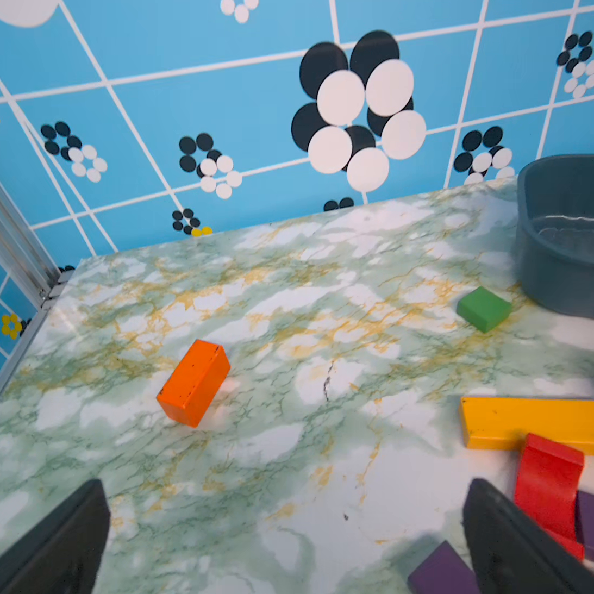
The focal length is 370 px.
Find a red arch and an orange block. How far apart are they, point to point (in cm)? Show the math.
Red arch: pixel (548, 481), depth ≈ 21.3 cm
Orange block: pixel (195, 382), depth ≈ 29.0 cm
Difference in the image plane ≈ 22.6 cm
Depth difference = 29.0 - 21.3 = 7.7 cm
Straight-line distance = √(difference in the image plane² + depth difference²) = √(22.6² + 7.7²) = 23.9 cm
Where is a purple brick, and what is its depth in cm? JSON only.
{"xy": [443, 583], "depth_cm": 19.1}
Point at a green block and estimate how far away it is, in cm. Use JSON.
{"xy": [483, 307], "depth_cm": 31.3}
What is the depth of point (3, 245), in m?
0.451
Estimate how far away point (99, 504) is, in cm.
9.4
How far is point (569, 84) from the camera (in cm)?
42.8
